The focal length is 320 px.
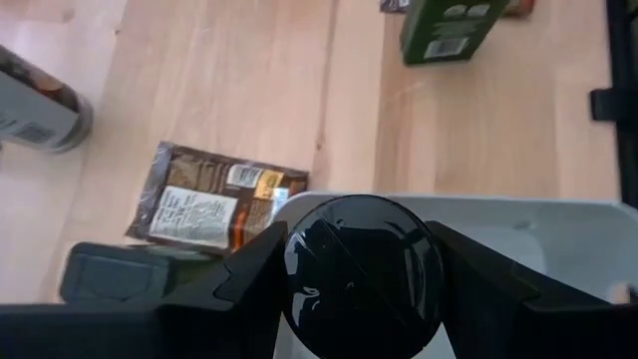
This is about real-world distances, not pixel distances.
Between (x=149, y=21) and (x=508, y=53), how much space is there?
0.312 meters

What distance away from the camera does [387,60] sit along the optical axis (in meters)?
0.269

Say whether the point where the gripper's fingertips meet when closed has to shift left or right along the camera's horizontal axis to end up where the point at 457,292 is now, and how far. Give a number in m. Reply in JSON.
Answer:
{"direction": "right", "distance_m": 0.023}

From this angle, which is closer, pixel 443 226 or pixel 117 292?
pixel 443 226

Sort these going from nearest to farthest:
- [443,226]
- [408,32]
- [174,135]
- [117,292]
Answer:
[443,226], [117,292], [408,32], [174,135]

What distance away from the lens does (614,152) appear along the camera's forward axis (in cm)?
24.7

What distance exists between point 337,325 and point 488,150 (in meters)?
0.223

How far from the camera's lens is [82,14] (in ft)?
0.946

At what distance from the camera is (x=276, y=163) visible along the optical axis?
0.256 m

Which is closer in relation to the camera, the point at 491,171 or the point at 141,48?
the point at 491,171

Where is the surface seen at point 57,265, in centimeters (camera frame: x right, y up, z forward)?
(-20.3, -6.4, 24.6)

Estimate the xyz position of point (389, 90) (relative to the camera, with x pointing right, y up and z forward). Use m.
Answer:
(0.055, 0.076, 0.264)

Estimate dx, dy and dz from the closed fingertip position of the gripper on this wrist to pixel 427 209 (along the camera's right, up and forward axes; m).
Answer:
(0.051, 0.003, 0.078)

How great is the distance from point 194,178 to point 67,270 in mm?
104

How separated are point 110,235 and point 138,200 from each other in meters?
0.033

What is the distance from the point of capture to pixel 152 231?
24.3 centimetres

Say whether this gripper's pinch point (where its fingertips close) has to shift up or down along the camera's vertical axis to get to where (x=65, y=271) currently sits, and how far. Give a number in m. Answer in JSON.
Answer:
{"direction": "down", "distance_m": 0.027}

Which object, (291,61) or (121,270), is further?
(291,61)

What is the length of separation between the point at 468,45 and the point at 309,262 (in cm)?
23.5

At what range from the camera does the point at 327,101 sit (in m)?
0.264

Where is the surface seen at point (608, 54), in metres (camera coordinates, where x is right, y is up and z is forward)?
(0.236, 0.105, 0.263)

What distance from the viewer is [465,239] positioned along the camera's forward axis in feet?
0.285

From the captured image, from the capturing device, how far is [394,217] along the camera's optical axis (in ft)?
0.270

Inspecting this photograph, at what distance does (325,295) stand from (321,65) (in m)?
0.229

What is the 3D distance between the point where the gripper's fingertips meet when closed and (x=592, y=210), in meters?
0.144

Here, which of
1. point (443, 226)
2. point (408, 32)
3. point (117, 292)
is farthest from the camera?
point (408, 32)

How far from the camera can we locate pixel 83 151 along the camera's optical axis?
26.3 centimetres
